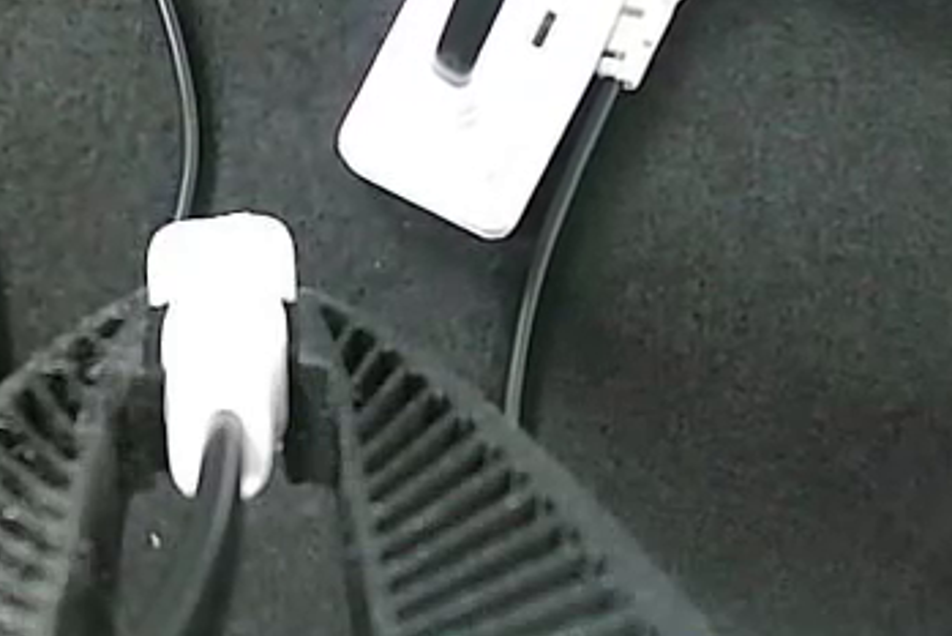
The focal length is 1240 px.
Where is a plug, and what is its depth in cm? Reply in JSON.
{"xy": [219, 285], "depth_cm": 13.2}
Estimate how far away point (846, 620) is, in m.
0.177
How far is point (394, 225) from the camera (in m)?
0.198
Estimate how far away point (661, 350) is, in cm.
19.0
